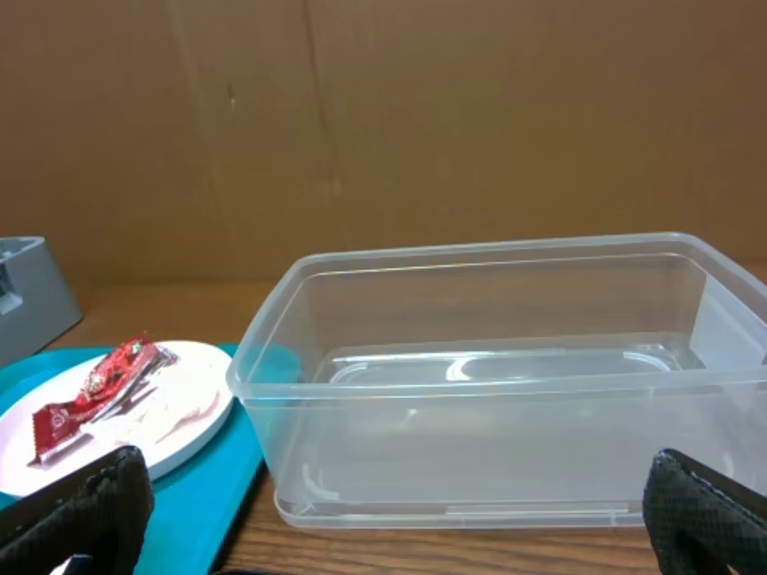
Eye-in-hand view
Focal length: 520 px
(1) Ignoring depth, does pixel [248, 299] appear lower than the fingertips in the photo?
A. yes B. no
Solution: B. no
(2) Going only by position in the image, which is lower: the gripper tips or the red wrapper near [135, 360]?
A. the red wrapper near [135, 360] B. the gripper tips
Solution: B. the gripper tips
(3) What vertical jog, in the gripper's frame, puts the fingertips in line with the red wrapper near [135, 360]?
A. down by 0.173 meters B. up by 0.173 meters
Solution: A. down by 0.173 meters
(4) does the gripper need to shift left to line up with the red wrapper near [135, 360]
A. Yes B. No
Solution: A. Yes
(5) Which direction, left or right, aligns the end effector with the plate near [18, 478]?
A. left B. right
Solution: A. left
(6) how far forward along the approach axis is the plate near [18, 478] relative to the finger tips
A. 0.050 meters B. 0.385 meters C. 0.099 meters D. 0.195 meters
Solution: D. 0.195 meters
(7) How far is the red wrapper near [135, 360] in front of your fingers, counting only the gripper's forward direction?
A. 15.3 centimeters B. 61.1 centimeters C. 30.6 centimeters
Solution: C. 30.6 centimeters
